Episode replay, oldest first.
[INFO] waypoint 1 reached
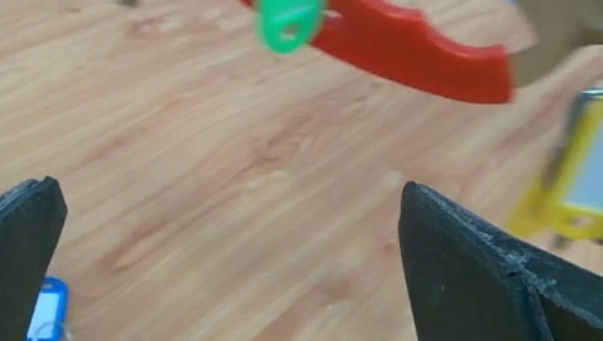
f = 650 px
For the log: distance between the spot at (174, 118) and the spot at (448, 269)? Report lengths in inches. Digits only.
14.8
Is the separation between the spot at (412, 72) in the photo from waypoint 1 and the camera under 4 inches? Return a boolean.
false
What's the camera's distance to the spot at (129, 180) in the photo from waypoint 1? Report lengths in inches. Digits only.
16.4
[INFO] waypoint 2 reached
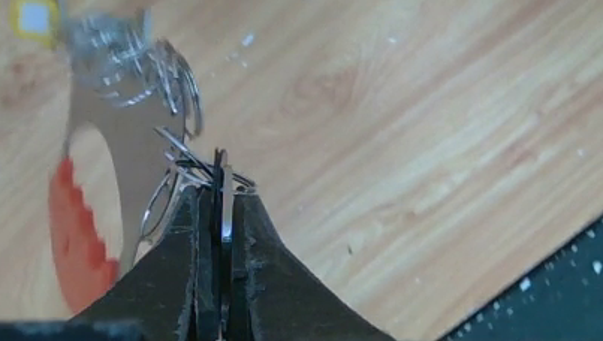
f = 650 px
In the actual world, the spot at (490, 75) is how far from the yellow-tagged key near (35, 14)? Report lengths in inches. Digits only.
9.9
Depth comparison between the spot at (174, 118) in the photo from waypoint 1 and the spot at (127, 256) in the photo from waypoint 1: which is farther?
spot at (174, 118) in the photo from waypoint 1
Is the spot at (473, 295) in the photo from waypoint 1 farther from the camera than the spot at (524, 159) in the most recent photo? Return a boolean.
false
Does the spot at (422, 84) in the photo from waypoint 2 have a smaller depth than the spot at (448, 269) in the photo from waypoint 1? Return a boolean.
false
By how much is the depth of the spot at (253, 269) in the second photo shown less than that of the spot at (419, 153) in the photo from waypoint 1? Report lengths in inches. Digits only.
15.7
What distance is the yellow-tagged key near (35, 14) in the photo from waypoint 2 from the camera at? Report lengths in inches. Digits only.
12.8
